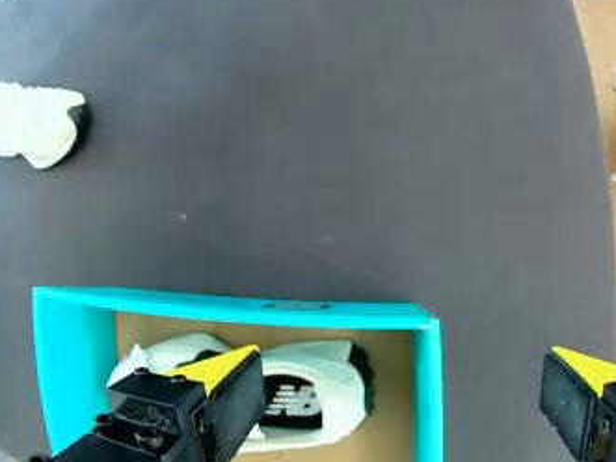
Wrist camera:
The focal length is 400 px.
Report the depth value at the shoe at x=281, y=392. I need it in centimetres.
Roughly 35.4 centimetres

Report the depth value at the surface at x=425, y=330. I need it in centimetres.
Roughly 26.1 centimetres

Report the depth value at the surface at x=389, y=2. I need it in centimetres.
Roughly 43.3 centimetres

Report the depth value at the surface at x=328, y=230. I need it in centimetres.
Roughly 41.1 centimetres

